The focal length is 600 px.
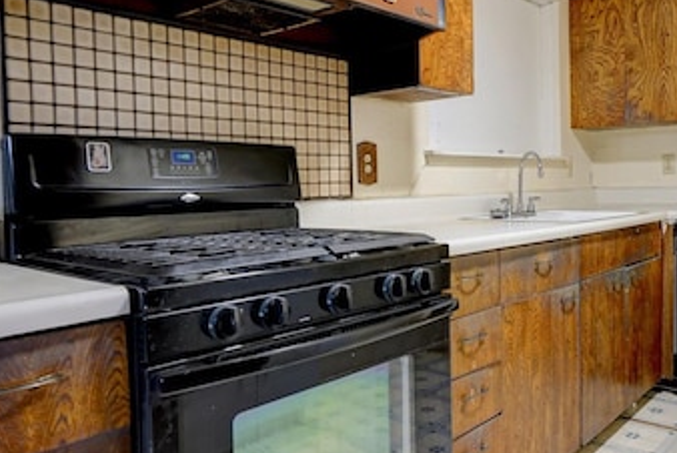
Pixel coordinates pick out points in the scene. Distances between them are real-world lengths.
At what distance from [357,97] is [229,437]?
1.37 metres

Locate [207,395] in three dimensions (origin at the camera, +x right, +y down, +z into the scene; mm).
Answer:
(-203, 270, 999)

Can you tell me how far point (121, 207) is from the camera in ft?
4.79

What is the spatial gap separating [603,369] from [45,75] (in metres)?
2.08

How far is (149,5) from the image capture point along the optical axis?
1533 mm

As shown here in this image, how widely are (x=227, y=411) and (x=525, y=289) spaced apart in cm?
109

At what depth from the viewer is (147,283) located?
958 mm

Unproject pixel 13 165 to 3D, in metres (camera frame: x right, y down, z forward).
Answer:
(-0.66, -0.13, 1.33)

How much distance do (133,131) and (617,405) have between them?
208 centimetres

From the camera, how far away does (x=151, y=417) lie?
0.95m

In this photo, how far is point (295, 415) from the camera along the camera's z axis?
3.86 ft

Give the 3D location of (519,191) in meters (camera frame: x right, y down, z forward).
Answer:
(0.85, -0.16, 2.70)

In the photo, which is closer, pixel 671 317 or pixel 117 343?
pixel 117 343

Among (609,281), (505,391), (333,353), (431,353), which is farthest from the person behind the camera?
(609,281)

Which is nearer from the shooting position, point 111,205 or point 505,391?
point 111,205

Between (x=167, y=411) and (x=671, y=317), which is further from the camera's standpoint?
(x=671, y=317)

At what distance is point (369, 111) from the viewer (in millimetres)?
2163

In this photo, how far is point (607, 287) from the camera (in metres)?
2.24

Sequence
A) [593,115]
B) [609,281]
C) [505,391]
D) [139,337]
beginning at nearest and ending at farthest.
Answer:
1. [139,337]
2. [505,391]
3. [609,281]
4. [593,115]

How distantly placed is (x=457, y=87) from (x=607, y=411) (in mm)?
1408

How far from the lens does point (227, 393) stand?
1023 millimetres

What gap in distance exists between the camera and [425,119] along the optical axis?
7.94ft

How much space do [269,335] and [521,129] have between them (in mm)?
2426
